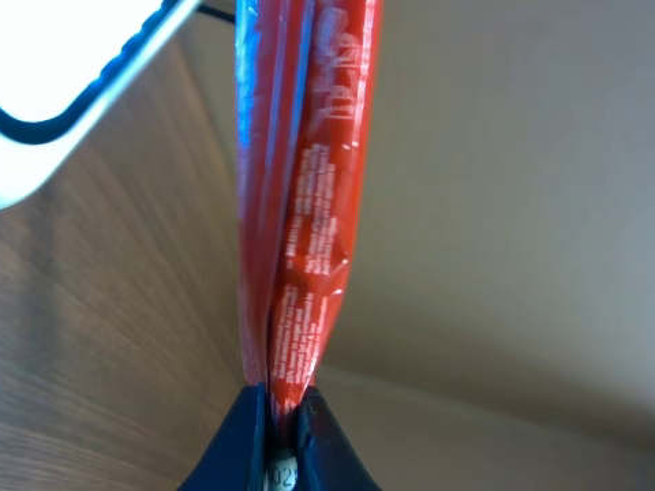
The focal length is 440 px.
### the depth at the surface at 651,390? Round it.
51 cm.

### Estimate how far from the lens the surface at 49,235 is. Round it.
21 cm.

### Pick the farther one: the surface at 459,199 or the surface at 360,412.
The surface at 360,412.

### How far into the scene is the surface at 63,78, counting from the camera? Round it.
11 cm.

